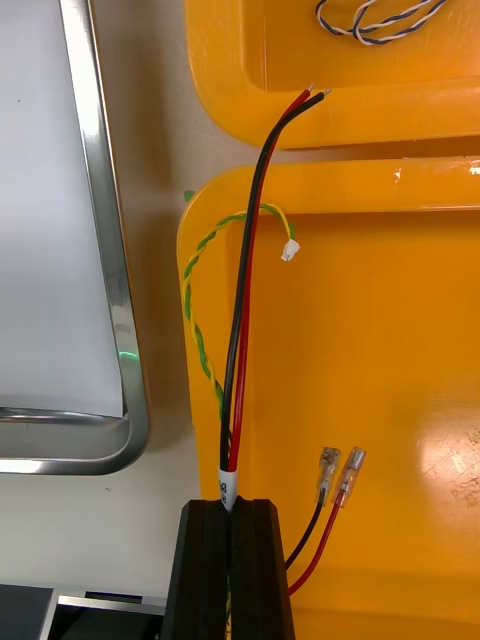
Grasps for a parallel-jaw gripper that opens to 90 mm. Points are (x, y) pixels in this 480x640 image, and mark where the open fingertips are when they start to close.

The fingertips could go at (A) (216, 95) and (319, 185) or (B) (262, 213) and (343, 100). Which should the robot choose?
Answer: A

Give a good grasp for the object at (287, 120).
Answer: [[237, 195], [314, 77]]

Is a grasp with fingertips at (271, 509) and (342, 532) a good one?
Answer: No

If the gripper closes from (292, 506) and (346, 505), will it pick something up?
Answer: Yes

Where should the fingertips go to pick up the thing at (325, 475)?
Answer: [[299, 486], [343, 495]]

